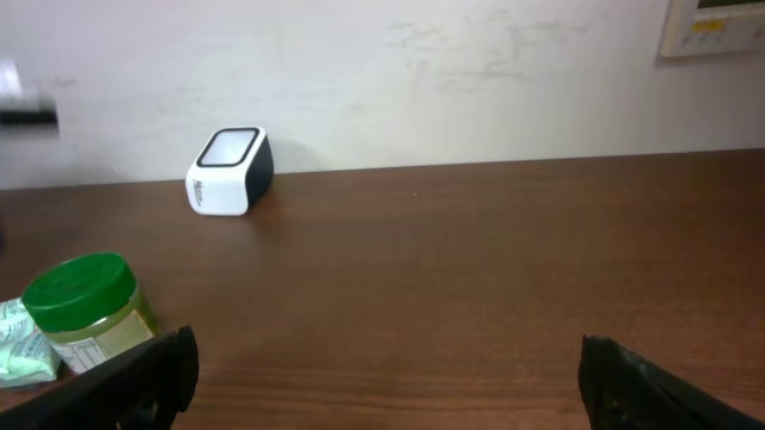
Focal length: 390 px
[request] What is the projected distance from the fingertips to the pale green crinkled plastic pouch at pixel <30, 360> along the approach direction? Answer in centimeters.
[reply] about 14 centimeters
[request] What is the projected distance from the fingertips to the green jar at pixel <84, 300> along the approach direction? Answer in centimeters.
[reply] about 14 centimeters
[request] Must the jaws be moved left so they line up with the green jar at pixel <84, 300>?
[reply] yep
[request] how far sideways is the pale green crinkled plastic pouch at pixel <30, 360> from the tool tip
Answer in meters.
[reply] 0.26 meters left
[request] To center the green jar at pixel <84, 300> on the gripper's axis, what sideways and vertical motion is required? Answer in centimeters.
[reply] 21 centimeters left; 9 centimeters down
